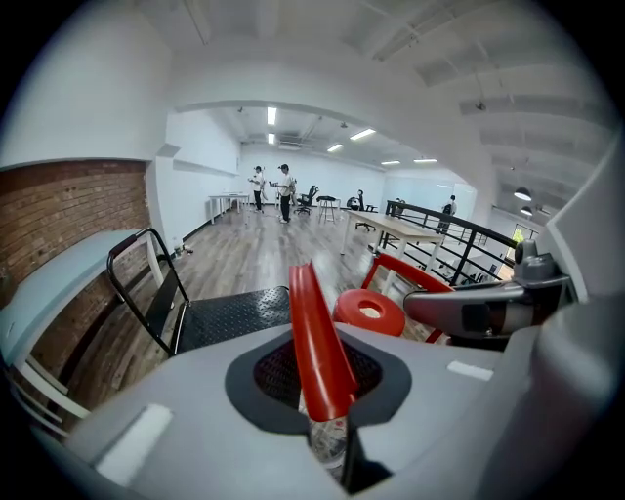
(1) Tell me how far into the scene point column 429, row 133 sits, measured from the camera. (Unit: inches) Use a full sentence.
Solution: Seen from the camera, point column 429, row 133 lies at a depth of 66.1 inches.
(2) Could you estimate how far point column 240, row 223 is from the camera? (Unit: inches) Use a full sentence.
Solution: Point column 240, row 223 has a depth from the camera of 143.7 inches.
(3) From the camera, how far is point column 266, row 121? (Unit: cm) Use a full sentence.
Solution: The distance between the lens and point column 266, row 121 is 402.1 centimeters.
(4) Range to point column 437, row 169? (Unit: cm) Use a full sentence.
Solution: The camera is separated from point column 437, row 169 by 439.7 centimeters.
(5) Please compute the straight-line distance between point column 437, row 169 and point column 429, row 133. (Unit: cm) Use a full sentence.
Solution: Point column 429, row 133 lies at a distance from point column 437, row 169 of about 434.6 centimeters.
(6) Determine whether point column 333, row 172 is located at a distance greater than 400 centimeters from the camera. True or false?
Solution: True.
